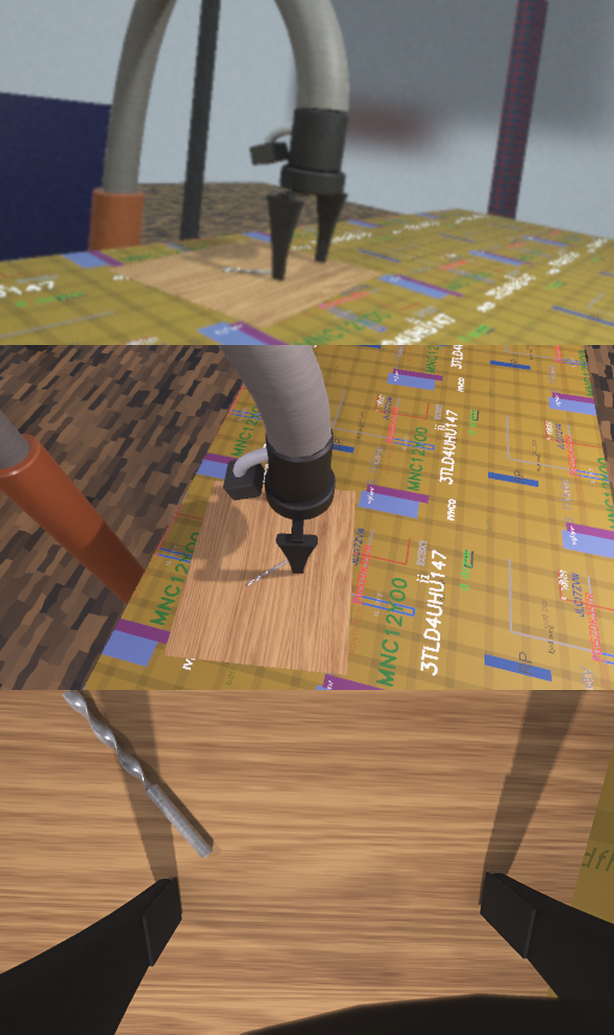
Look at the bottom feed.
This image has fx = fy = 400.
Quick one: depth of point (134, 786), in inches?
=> 4.8 in
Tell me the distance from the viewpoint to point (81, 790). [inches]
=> 4.8 in
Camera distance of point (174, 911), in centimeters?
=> 12.6 cm
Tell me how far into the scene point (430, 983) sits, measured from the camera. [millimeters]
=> 146 mm
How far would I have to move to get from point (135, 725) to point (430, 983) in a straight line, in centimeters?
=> 13.2 cm
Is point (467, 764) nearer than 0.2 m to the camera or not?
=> yep
